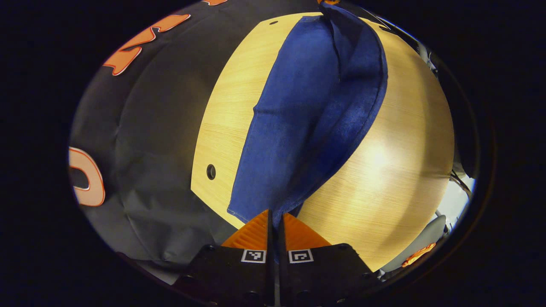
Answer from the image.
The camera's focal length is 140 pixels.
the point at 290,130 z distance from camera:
24.9 centimeters
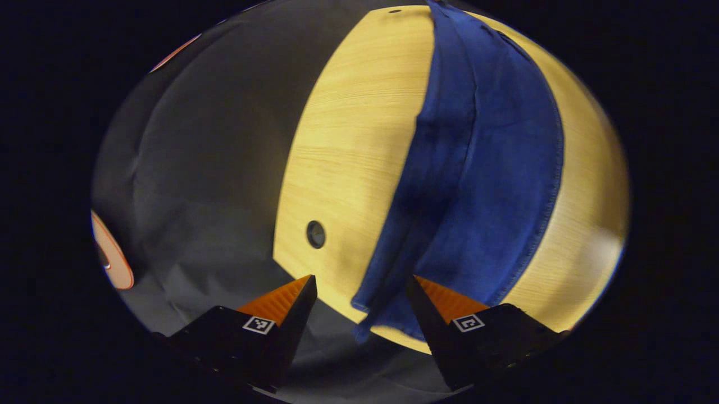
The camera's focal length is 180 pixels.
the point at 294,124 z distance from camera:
35.7 centimeters
